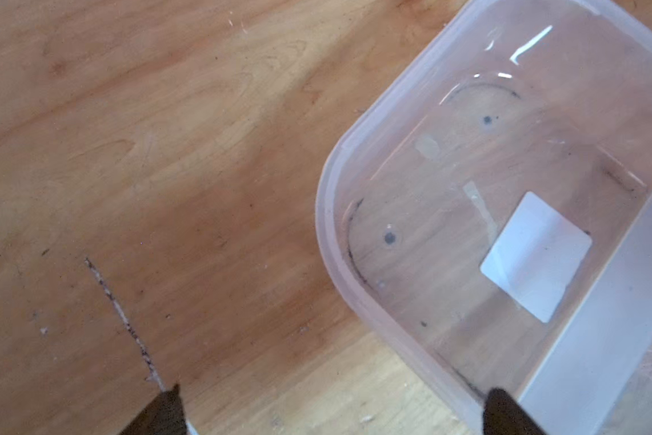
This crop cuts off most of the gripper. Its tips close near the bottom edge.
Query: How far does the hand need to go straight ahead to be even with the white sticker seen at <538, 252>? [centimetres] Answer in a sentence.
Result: The approach-axis offset between the TCP and the white sticker seen at <538, 252> is 8.0 cm.
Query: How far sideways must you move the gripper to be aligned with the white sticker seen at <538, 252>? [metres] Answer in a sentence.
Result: The left-right offset of the white sticker seen at <538, 252> with respect to the end effector is 0.094 m right.
